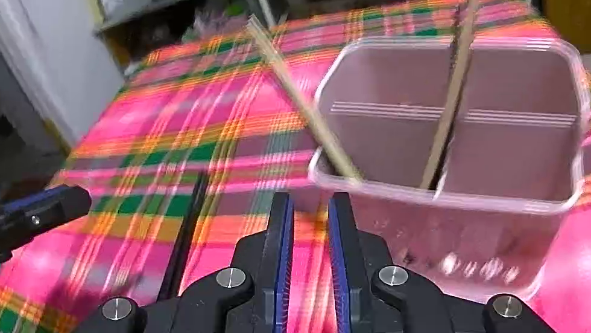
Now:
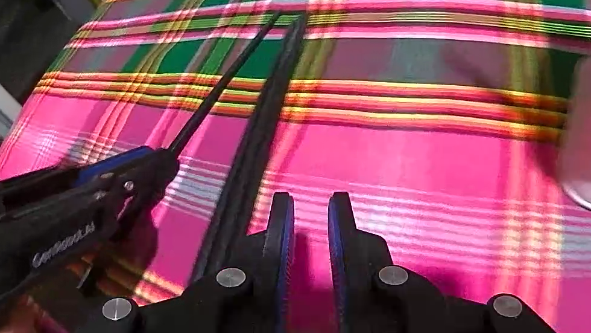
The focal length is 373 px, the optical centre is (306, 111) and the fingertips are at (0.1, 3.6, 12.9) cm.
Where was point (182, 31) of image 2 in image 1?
[130, 186]
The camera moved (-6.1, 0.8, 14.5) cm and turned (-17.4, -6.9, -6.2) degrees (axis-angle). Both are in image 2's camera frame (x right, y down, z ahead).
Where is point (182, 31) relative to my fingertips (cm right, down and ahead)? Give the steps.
In image 1: (130, 186)
Lens distortion: too large to triangulate
Depth by eye ~ 30.2 cm
Right of the camera ~ -10.6 cm
Down from the camera ~ -6.9 cm
From the fingertips = (right, down, depth) - fingertips = (-10.6, -6.9, 30.2) - (0.1, 3.6, 12.9) = (-10.7, -10.5, 17.3) cm
If I closed now, would that point be between the fingertips? no
